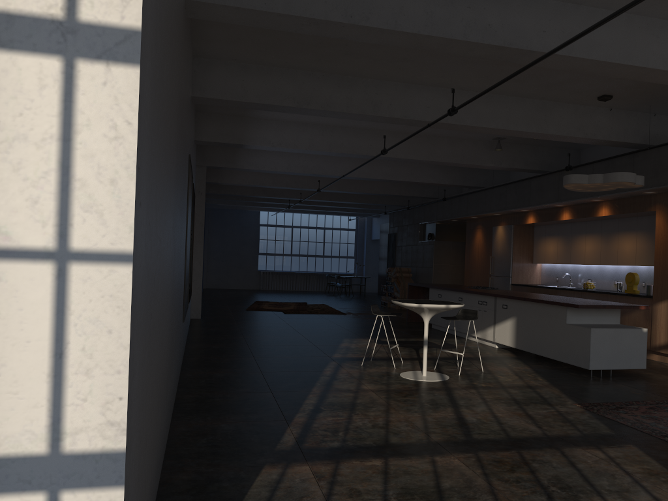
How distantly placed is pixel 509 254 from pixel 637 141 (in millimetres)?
4978

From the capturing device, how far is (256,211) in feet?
82.0

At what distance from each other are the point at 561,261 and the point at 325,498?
34.4ft

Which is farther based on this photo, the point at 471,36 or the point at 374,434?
the point at 471,36

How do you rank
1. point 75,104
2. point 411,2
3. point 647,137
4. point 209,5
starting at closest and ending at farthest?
point 75,104, point 209,5, point 411,2, point 647,137

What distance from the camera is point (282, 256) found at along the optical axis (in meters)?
26.7

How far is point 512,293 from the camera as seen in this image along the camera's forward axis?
10186mm

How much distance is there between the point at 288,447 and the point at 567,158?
9.92 meters

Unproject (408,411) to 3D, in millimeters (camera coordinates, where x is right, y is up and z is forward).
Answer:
(485, -1429, 5572)

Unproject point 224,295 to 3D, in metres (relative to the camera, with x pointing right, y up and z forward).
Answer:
(-5.01, -1.20, 21.61)

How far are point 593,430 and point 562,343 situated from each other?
3.20 m

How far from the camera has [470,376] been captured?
292 inches

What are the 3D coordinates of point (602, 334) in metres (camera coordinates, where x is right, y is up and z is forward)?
(3.25, -0.95, 7.69)

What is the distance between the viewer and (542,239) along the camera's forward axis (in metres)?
13.5

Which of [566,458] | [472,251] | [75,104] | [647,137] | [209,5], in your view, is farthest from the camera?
[472,251]

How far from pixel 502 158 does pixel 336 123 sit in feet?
11.6

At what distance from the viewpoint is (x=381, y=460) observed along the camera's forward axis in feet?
13.6

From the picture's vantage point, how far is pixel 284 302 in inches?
743

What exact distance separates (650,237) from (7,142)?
1055cm

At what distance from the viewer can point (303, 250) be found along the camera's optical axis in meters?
27.0

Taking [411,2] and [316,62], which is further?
[316,62]

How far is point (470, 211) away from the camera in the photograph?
14.9 m

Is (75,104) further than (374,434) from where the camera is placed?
No
